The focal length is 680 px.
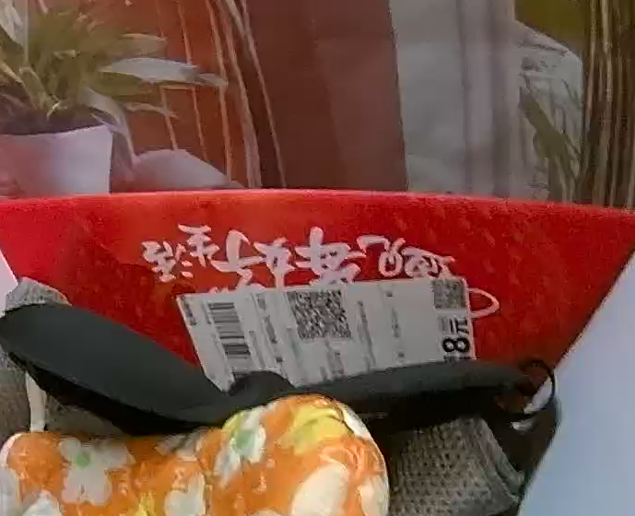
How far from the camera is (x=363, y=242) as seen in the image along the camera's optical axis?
27.9 cm

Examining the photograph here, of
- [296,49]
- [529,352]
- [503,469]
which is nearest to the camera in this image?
[503,469]

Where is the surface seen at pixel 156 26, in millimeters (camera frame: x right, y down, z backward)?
(-125, -200, -550)

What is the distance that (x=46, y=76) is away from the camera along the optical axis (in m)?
0.599

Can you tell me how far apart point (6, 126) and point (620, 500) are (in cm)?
64.2

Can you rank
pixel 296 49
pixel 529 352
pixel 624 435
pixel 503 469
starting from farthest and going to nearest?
pixel 296 49 > pixel 529 352 > pixel 503 469 > pixel 624 435

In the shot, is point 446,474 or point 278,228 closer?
point 446,474

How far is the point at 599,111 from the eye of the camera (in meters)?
0.496

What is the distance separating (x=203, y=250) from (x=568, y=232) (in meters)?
0.154

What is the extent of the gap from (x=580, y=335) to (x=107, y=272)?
21.6cm

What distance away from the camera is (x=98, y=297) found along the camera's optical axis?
1.075ft

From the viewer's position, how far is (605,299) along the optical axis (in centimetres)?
25.9

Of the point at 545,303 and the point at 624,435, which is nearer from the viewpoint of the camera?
the point at 624,435

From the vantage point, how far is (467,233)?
0.870ft

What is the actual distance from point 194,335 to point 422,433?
0.412ft

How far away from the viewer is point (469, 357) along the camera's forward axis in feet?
0.948

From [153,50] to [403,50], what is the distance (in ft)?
0.683

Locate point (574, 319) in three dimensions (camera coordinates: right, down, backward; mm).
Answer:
(106, 20, -268)

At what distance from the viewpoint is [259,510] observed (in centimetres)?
17.1

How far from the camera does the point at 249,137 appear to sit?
59.1cm

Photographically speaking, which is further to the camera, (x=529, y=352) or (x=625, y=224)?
(x=529, y=352)

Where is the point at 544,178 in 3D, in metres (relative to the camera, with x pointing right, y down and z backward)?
(0.187, -0.071, -0.543)

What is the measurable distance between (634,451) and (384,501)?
0.084m
